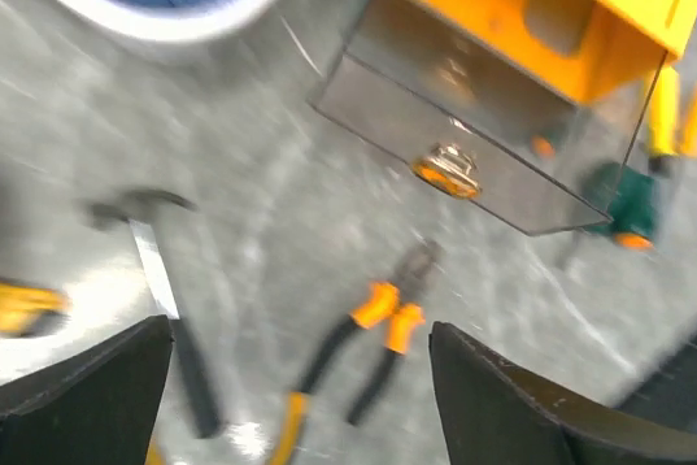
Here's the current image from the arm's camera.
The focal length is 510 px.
### Which side of the metal latch do I put my fingers on to slide it closer to the gripper, right or left, in the camera view?
(A) right
(B) left
A

### Holding the metal latch still, which way must the gripper be shifted, left or right as the camera sees it, to end up at the metal latch?
(A) left
(B) right
B

